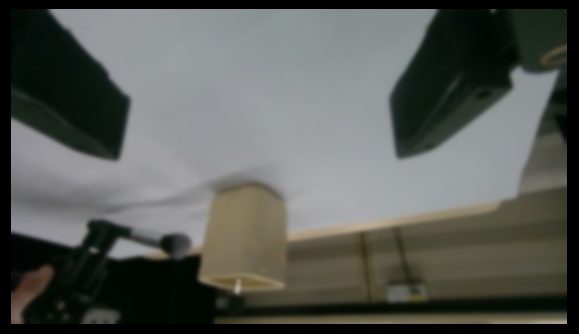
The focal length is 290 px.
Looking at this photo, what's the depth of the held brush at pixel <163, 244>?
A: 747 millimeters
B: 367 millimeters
B: 367 millimeters
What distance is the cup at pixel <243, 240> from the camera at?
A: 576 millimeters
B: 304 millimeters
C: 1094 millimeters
B: 304 millimeters
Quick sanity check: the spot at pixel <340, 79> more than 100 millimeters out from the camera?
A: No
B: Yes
B: Yes
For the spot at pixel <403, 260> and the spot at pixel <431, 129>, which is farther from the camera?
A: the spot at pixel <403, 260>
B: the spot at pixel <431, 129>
A: the spot at pixel <403, 260>
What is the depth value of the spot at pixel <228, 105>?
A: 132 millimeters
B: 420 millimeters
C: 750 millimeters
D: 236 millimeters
D: 236 millimeters
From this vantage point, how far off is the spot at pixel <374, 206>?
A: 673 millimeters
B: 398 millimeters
B: 398 millimeters
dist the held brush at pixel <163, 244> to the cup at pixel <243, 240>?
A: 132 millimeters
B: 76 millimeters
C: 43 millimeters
A: 132 millimeters
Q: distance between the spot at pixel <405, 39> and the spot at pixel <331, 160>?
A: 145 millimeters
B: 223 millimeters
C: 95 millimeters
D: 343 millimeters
A: 145 millimeters
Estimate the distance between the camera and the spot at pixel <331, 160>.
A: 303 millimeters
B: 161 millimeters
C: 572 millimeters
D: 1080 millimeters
A: 303 millimeters
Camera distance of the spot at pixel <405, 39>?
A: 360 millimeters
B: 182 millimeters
B: 182 millimeters
